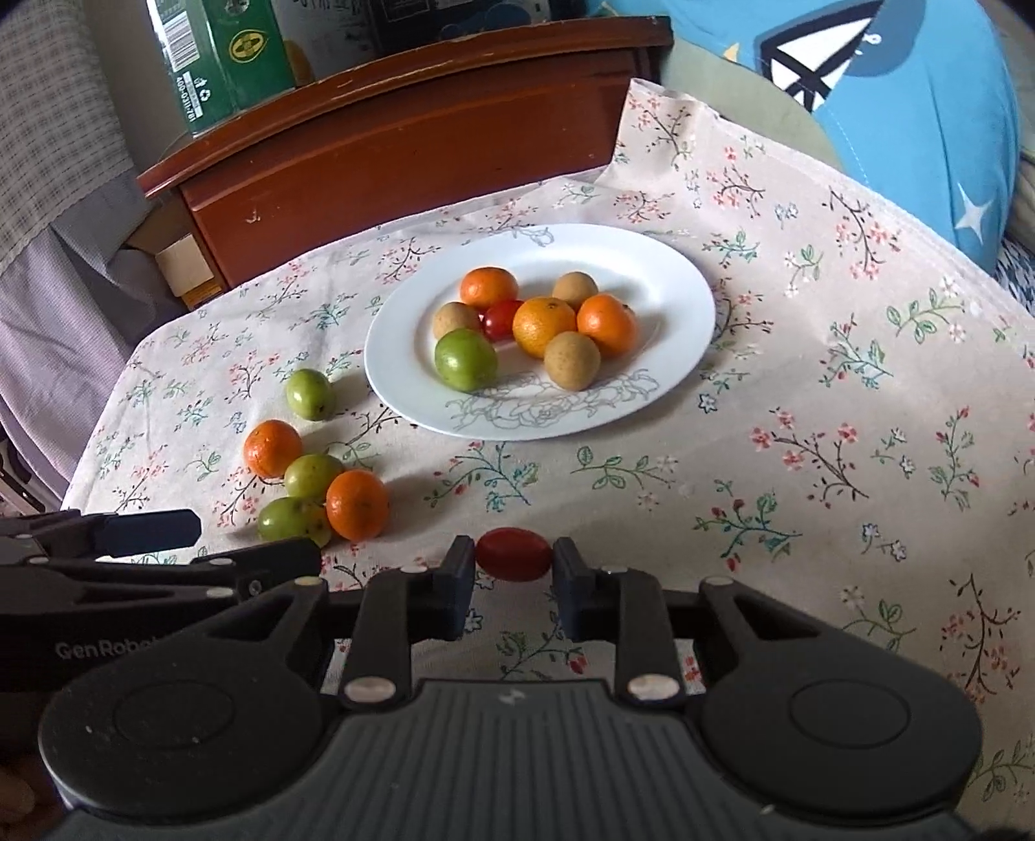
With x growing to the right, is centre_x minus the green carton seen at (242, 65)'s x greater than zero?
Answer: yes
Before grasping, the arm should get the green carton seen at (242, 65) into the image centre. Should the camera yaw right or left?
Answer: left
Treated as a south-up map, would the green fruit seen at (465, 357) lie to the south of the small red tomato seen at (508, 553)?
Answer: yes
